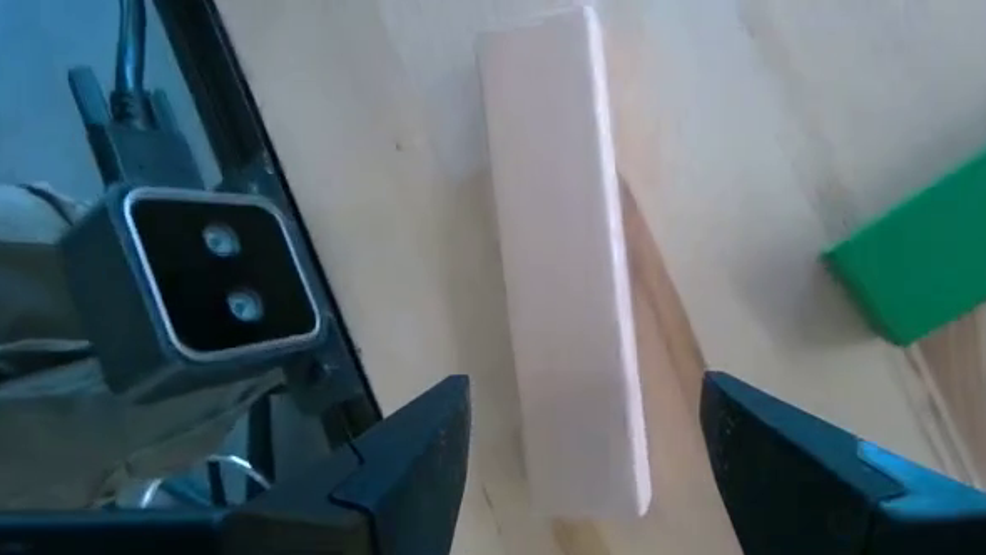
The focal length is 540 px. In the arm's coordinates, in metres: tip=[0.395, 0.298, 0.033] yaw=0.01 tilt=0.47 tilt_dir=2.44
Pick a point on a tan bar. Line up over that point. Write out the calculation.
Tan bar: at (564, 285)
Spot straight below the gripper: (616, 373)
Offset right in the image ≈ -0.013 m
Offset up in the image ≈ 0.021 m
Image right, in the arm's axes = (cos(yaw), sin(yaw)) = (cos(0.01), sin(0.01)) = (1.000, 0.010)
Image up, in the arm's axes = (-sin(yaw), cos(yaw)) = (-0.010, 1.000)
Move = offset right × image right + offset up × image up = -0.013 × (1.000, 0.010) + 0.021 × (-0.010, 1.000) = (-0.013, 0.021) m
Target = tip + move = (0.395, 0.298) + (-0.013, 0.021) = (0.382, 0.319) m
Length of the move = √((-0.013)² + 0.021²) = 0.025 m
Lined up before moving (within 0.02 m)? 0.025 ≥ 0.02, so no
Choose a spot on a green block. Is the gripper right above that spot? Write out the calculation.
Green block: at (965, 243)
Spot straight below the gripper: (616, 373)
Offset right in the image ≈ 0.069 m
Offset up in the image ≈ 0.030 m
Image right, in the arm's axes = (cos(yaw), sin(yaw)) = (cos(0.01), sin(0.01)) = (1.000, 0.010)
Image up, in the arm's axes = (-sin(yaw), cos(yaw)) = (-0.010, 1.000)
Move = offset right × image right + offset up × image up = 0.069 × (1.000, 0.010) + 0.030 × (-0.010, 1.000) = (0.069, 0.031) m
Target = tip + move = (0.395, 0.298) + (0.069, 0.031) = (0.464, 0.329) m
Length of the move = √(0.069² + 0.031²) = 0.076 m
Lined up (within 0.02 m)? 0.076 ≥ 0.02, so no
